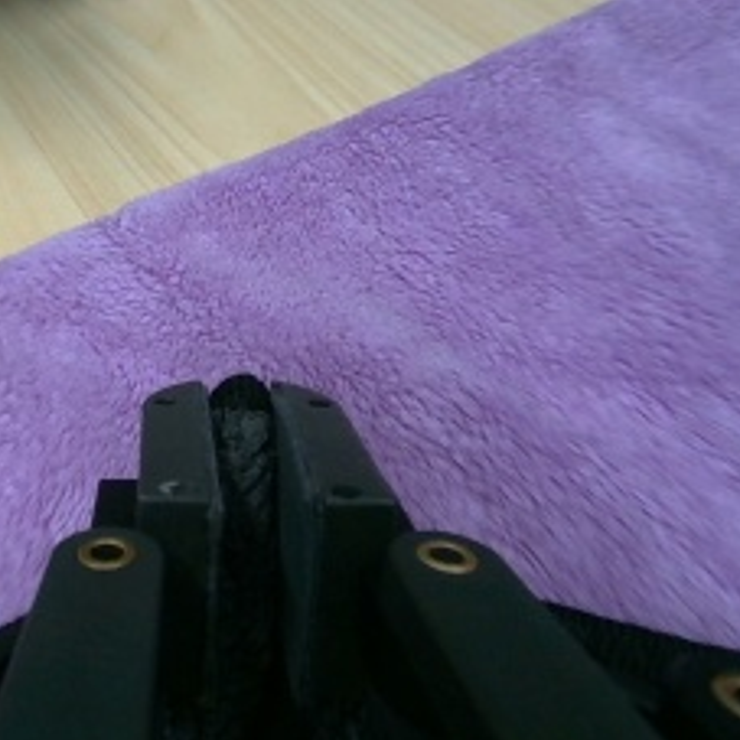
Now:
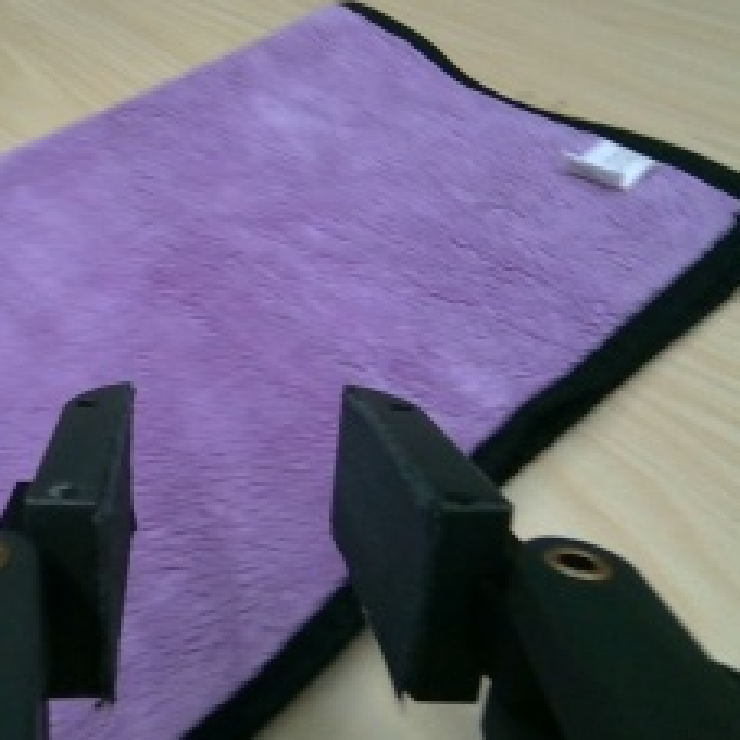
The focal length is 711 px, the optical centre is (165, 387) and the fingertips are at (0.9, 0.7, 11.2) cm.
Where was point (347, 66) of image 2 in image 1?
out of view
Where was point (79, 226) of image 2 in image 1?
[300, 319]
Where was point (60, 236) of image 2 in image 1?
[266, 333]
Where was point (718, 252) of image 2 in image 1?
out of view
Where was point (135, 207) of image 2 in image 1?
[395, 311]
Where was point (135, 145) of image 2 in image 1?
[392, 187]
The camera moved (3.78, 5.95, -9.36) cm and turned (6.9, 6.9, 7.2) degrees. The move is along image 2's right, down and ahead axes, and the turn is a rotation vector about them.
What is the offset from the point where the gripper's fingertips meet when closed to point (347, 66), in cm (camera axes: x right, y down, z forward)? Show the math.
Same point in image 1: out of view, so can't triangulate
Depth ≈ 28.9 cm
Right of the camera = (x - centre x) * depth / focal length = (347 - 165) * 28.9 / 711 = 7.4 cm
Down from the camera = (y - centre y) * depth / focal length = (66 - 387) * 28.9 / 711 = -13.0 cm
Offset = (right, down, depth) - fingertips = (7.4, -13.0, 28.9) - (0.9, 0.7, 11.2) = (6.5, -13.7, 17.7) cm
Between the fingers? no
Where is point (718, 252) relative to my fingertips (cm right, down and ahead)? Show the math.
Same point in image 1: out of view, so can't triangulate
Depth ≈ 21.8 cm
Right of the camera ≈ 17.2 cm
Down from the camera ≈ -4.2 cm
Offset = (right, down, depth) - fingertips = (17.2, -4.2, 21.8) - (0.9, 0.7, 11.2) = (16.3, -4.9, 10.6) cm
Between the fingers? no
